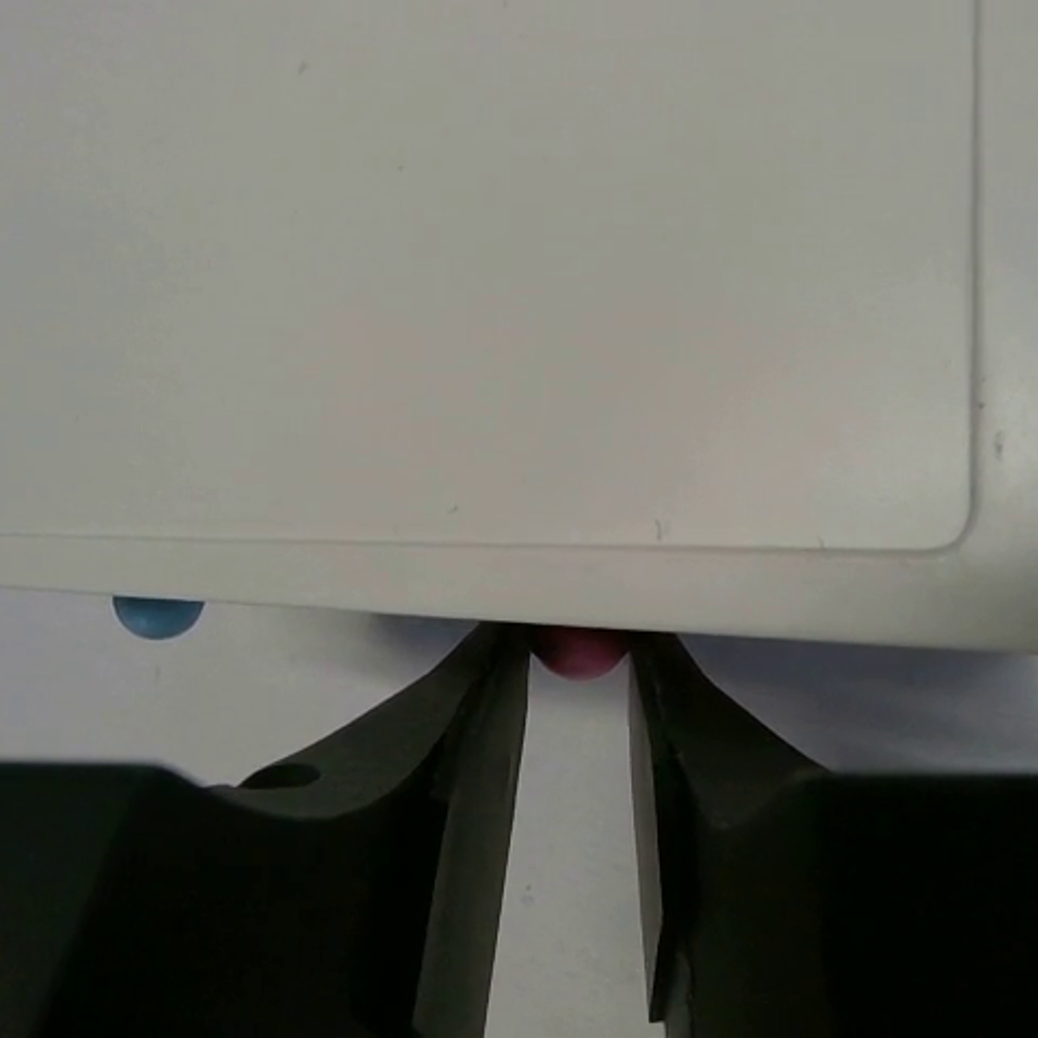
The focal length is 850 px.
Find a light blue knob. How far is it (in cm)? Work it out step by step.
Location: (156, 617)
Edges: (117, 618), (197, 618)
Span in pixels = 197 - 117 = 80 px
Actual span ≈ 1.8 cm
Distance from the camera = focal length * actual span / span in pixels = 850 * 1.8 / 80 = 19.1 cm
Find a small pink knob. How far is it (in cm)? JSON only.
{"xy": [576, 647], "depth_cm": 14.3}
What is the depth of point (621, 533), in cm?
10.0
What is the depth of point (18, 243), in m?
0.166
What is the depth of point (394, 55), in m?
0.126
